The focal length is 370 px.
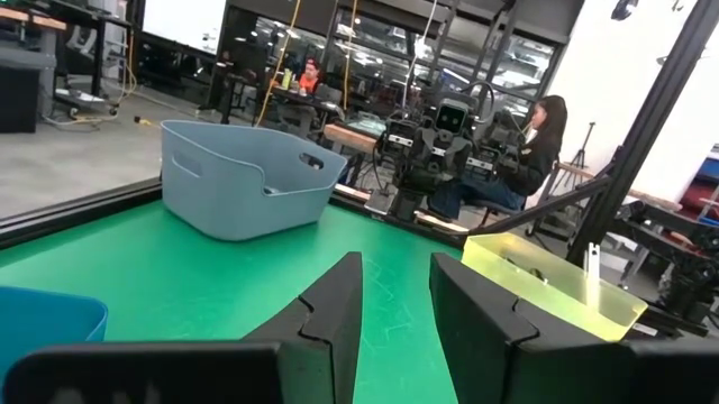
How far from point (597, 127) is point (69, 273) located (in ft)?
16.824

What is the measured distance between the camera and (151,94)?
4832 mm

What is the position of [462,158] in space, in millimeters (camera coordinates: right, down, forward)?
(156, -74, 574)

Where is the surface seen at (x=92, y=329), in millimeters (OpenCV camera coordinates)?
(-170, 78, 226)

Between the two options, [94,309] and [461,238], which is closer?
[94,309]

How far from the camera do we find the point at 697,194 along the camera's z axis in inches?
145.64

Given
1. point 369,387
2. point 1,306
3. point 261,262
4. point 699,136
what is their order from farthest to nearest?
point 699,136 → point 261,262 → point 369,387 → point 1,306

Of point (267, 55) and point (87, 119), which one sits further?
point (267, 55)

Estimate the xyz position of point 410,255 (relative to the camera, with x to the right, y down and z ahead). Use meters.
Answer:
(0.083, 0.087, 0.638)

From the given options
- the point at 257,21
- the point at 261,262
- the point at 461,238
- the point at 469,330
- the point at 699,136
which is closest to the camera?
the point at 469,330

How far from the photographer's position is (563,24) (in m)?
4.441

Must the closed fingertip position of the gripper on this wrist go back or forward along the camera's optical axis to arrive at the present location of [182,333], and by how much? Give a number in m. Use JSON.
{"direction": "forward", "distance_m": 0.202}

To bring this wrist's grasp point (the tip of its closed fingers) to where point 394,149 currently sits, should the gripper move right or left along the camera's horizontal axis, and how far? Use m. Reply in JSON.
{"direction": "right", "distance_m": 0.044}

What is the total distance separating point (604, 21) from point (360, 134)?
12.593 feet

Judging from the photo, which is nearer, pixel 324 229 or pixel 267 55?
pixel 324 229

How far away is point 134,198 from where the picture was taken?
0.493m

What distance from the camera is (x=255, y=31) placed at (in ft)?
14.758

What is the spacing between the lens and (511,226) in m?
0.724

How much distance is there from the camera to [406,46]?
4.475 meters

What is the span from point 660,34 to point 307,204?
16.131ft

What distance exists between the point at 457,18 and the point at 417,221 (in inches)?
177.14

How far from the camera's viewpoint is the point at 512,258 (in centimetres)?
72.3

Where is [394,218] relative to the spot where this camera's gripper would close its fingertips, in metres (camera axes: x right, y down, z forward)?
(0.056, 0.008, 0.655)

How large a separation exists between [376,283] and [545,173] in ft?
7.006

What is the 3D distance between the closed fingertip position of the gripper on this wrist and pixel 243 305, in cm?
30.5

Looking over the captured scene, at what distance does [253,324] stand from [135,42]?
225.13 inches

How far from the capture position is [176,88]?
16.149 feet
